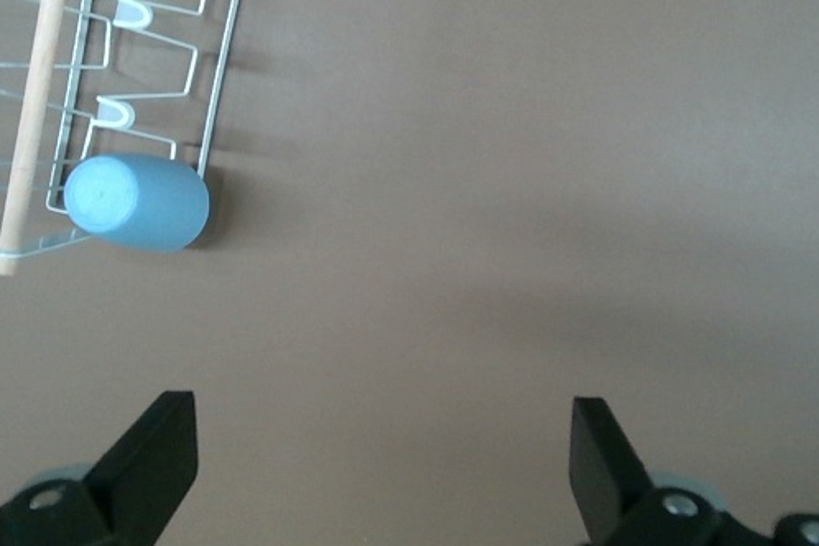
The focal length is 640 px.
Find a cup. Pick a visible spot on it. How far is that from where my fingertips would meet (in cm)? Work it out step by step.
Where the fingertips would meet: at (384, 432), depth ~ 16.4 cm
Cup: at (140, 204), depth ~ 43.6 cm
Forward = object depth - fingertip depth = 43.6 - 16.4 = 27.2 cm
Right of the fingertips ~ -18.4 cm
Down from the fingertips ~ -5.3 cm
Straight-line distance = sqrt(forward**2 + right**2 + down**2) = sqrt(27.2**2 + (-18.4)**2 + (-5.3)**2) = 33.3 cm
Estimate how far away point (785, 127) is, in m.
0.592
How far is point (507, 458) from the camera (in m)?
0.613
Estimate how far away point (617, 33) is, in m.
0.582
